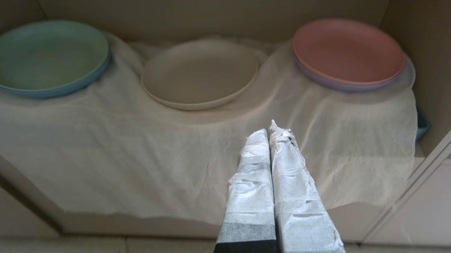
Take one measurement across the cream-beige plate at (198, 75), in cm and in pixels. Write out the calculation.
True size ≈ 21.8 cm
Edge pixels: (143, 87), (263, 61)
Size in pixels = √((263 - 143)² + (87 - 61)²) = 123 px
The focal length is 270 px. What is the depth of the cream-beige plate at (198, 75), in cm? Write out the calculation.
Distance = focal length × true size / size in pixels = 270 × 21.8 / 123 = 47.9 cm
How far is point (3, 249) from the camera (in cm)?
74.3
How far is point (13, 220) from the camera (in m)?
0.63
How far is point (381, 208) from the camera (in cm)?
59.7
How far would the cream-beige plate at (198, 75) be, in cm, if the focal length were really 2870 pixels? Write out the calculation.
Distance = focal length × true size / size in pixels = 2870 × 21.8 / 123 = 508.7 cm
